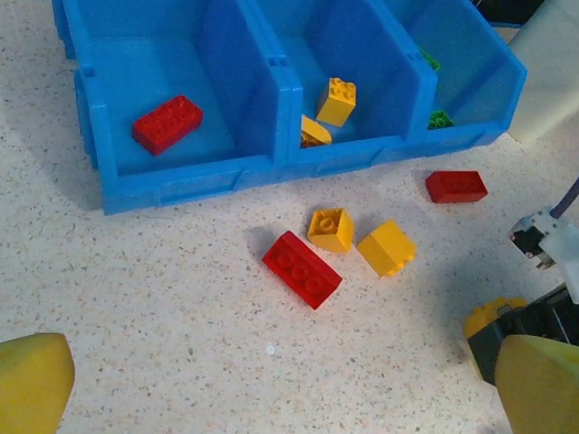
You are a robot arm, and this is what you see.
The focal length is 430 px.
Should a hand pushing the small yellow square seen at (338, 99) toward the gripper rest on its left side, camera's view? no
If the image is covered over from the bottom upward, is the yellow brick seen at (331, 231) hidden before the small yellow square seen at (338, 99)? yes
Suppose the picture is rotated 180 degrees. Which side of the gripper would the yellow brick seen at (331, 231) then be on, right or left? left
